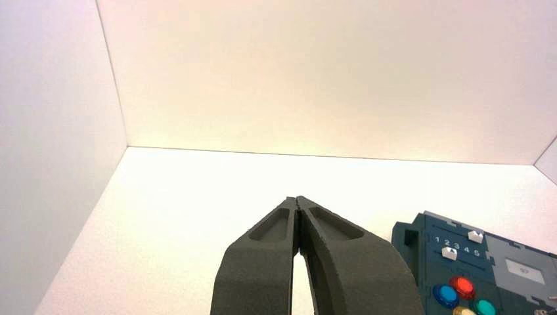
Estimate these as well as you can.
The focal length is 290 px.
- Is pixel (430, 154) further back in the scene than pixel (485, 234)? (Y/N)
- Y
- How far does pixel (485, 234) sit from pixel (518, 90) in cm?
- Approximately 31.5 centimetres
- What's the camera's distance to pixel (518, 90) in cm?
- Approximately 57.5 centimetres
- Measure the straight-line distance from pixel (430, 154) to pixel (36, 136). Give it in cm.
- Approximately 71.9 centimetres
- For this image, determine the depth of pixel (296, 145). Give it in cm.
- Approximately 62.5 centimetres
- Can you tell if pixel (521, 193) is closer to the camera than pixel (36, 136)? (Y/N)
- N
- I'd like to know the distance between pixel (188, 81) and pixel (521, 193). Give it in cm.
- Approximately 73.5 centimetres
